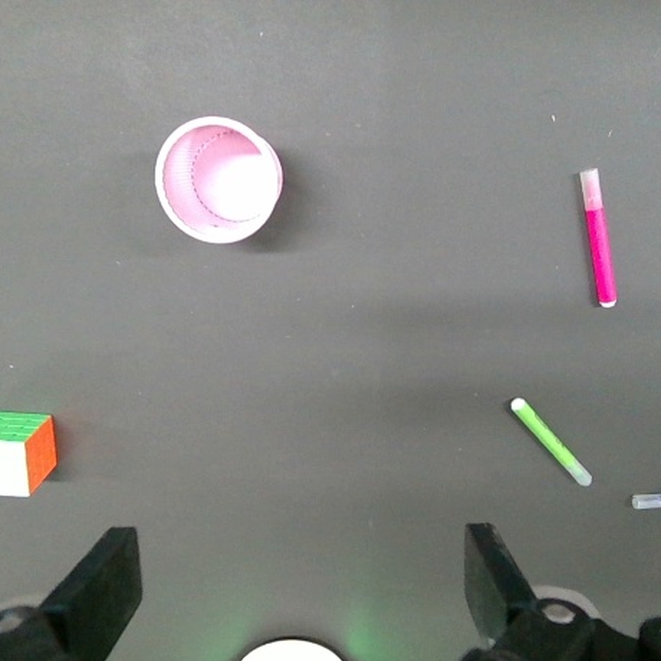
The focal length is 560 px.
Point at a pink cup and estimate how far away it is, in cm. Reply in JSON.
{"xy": [219, 181], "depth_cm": 49.9}
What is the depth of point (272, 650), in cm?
66.7
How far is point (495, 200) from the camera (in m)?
0.514
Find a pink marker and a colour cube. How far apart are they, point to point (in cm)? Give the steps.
Pink marker: at (598, 239), depth ≈ 51.9 cm
Colour cube: at (7, 453), depth ≈ 52.0 cm
Offset in the image plane ≈ 59.0 cm
Depth offset = 52.0 - 51.9 = 0.1 cm
Distance = √(offset in the image plane² + depth offset²) = √(59.0² + 0.1²) = 59.0 cm
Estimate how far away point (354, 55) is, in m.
0.472
